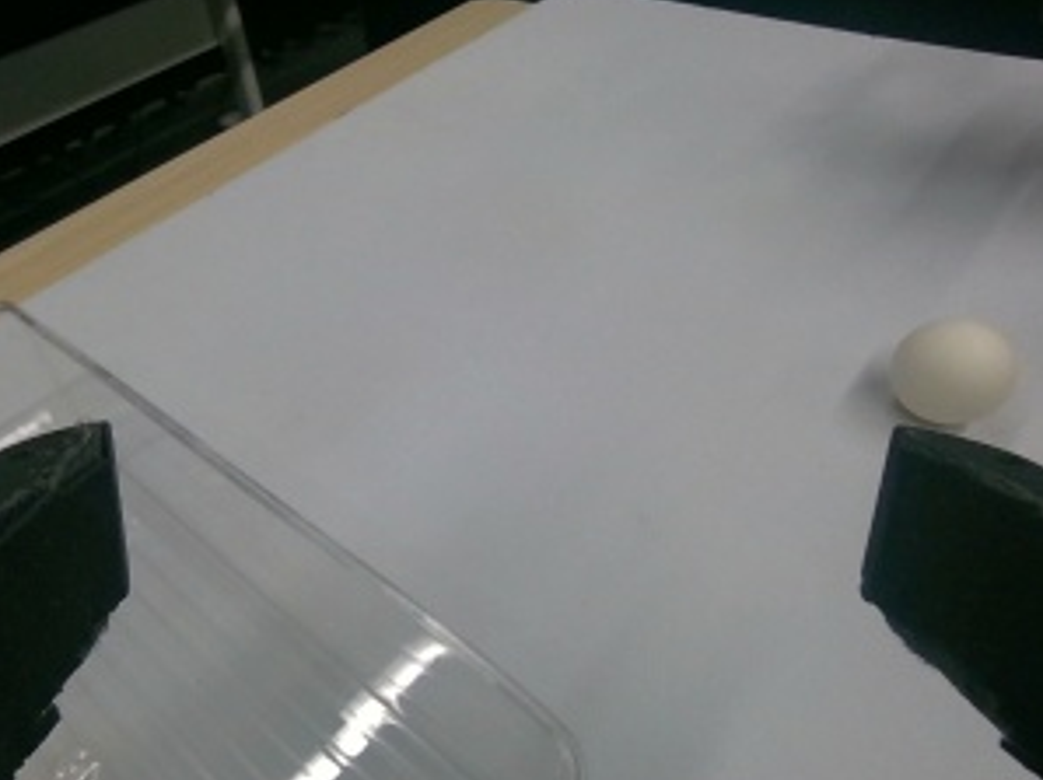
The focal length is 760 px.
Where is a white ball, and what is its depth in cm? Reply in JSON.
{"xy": [953, 372], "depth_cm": 27.1}
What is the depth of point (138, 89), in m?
1.921
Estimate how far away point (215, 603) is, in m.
0.273
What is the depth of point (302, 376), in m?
0.355
